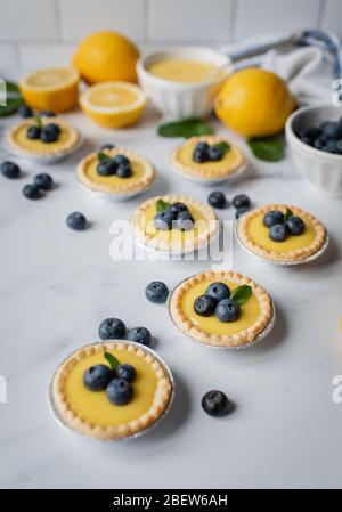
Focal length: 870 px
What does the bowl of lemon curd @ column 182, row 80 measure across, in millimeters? The bowl of lemon curd @ column 182, row 80: about 92 mm.
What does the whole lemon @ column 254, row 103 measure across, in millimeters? The whole lemon @ column 254, row 103: about 66 mm.
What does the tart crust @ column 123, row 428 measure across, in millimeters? The tart crust @ column 123, row 428: about 67 mm.
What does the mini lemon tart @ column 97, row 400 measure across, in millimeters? The mini lemon tart @ column 97, row 400: about 67 mm.
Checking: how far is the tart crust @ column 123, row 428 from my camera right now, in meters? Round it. 0.58 m or so.
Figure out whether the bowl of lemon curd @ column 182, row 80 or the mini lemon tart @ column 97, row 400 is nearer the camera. That's the mini lemon tart.
